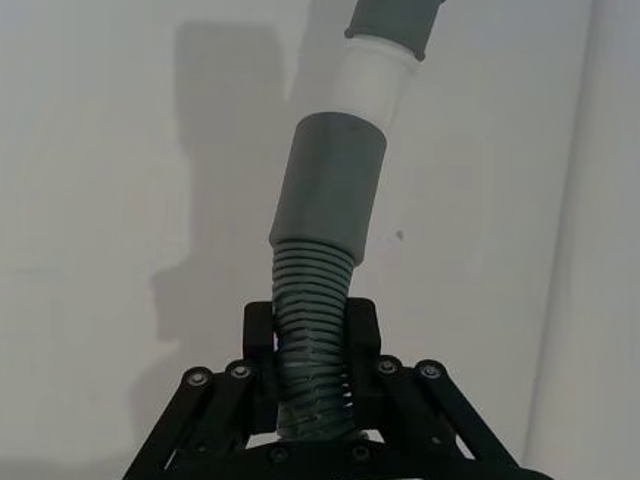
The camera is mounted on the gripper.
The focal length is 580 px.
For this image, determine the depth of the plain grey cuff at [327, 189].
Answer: It's 16.4 cm away.
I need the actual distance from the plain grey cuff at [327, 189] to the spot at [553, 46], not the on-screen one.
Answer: They're about 25.7 cm apart.
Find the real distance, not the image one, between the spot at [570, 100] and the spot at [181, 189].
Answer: It's about 24.4 cm.
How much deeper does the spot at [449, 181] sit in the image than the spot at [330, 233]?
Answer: 17.6 cm behind.
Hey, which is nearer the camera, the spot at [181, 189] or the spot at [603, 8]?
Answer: That's the spot at [181, 189].
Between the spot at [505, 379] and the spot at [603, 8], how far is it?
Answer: About 23.8 cm.
